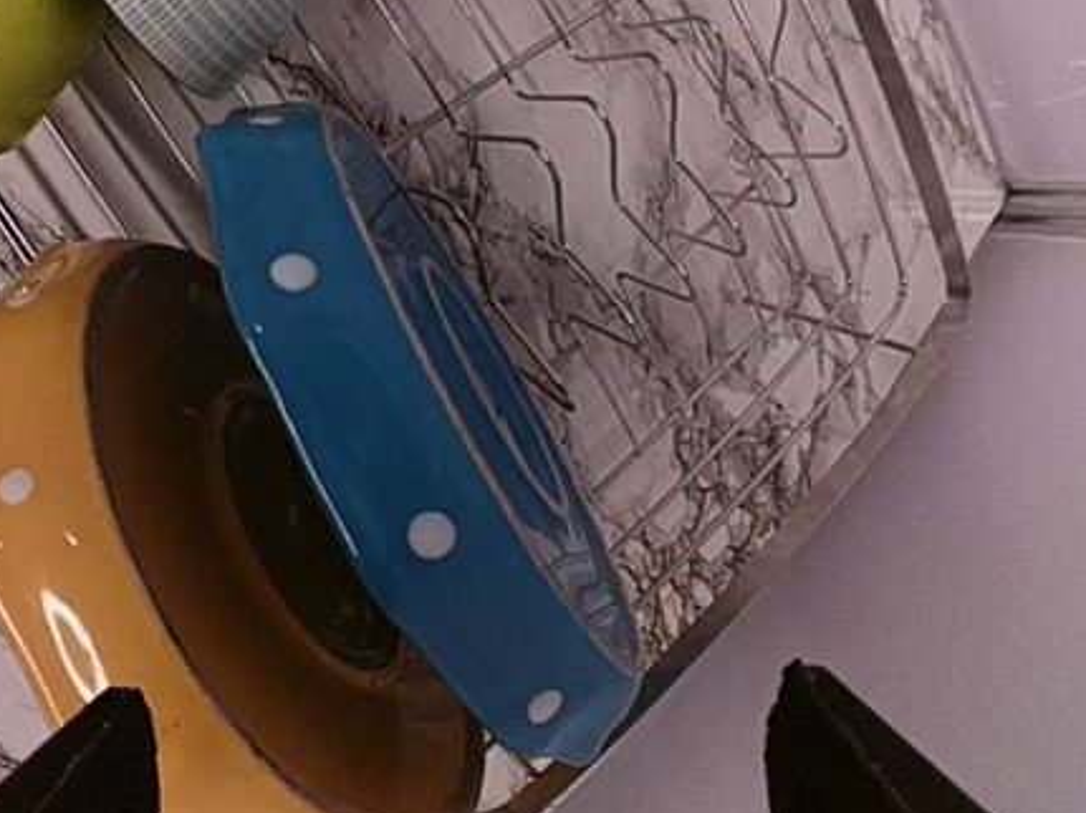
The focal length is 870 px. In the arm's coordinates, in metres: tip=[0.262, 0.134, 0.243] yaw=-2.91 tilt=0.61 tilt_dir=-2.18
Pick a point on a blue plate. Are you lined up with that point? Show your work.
Blue plate: pixel (435, 465)
Spot straight below the gripper: (245, 504)
Offset right in the image ≈ 0.020 m
Offset up in the image ≈ 0.019 m
Image right, in the arm's axes = (cos(yaw), sin(yaw)) = (cos(-2.91), sin(-2.91)) = (-0.973, -0.230)
Image up, in the arm's axes = (-sin(yaw), cos(yaw)) = (0.230, -0.973)
Move = offset right × image right + offset up × image up = 0.020 × (-0.973, -0.230) + 0.019 × (0.230, -0.973) = (-0.015, -0.023) m
Goal = tip + move = (0.262, 0.134) + (-0.015, -0.023) = (0.247, 0.111) m
Distance to move = √((-0.015)² + (-0.023)²) = 0.027 m
Lined up (within 0.02 m)? 0.027 ≥ 0.02, so no
